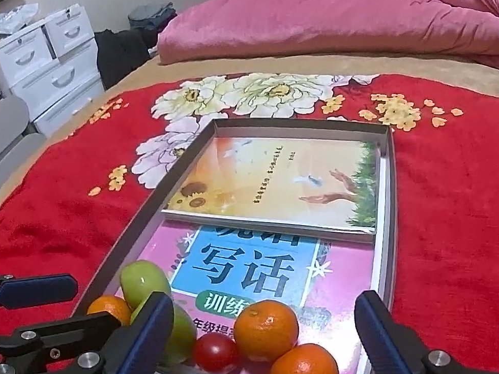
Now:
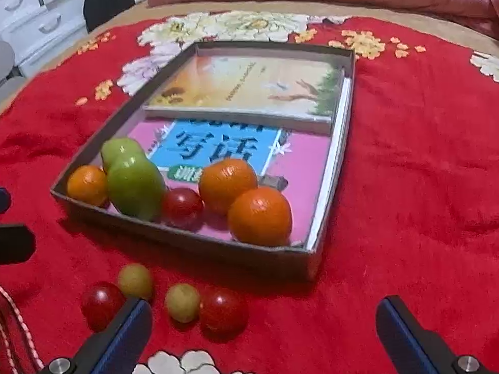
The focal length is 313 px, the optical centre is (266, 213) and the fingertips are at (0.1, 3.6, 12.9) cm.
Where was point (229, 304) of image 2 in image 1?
out of view
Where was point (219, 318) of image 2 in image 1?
out of view
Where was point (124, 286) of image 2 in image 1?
out of view
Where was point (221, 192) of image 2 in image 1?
[259, 346]
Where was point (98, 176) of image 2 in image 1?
[120, 309]
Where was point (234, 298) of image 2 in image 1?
out of view
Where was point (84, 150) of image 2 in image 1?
[100, 269]
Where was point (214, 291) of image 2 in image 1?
out of view
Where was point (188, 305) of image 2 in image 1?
out of view
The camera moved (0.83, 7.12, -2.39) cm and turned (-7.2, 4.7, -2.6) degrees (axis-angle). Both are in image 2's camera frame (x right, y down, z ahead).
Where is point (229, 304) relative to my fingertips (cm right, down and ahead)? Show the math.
Match in image 1: out of view, so can't triangulate
Depth ≈ 17.2 cm
Right of the camera ≈ -2.1 cm
Down from the camera ≈ 5.2 cm
From the fingertips = (right, down, depth) - fingertips = (-2.1, 5.2, 17.2) - (0.1, 3.6, 12.9) = (-2.2, 1.6, 4.3) cm
Is that point where the fingertips would close? no
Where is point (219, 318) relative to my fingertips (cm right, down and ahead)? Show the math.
Match in image 1: out of view, so can't triangulate
Depth ≈ 16.9 cm
Right of the camera ≈ -2.6 cm
Down from the camera ≈ 5.9 cm
From the fingertips = (right, down, depth) - fingertips = (-2.6, 5.9, 16.9) - (0.1, 3.6, 12.9) = (-2.7, 2.3, 4.0) cm
Is that point where the fingertips would close? no
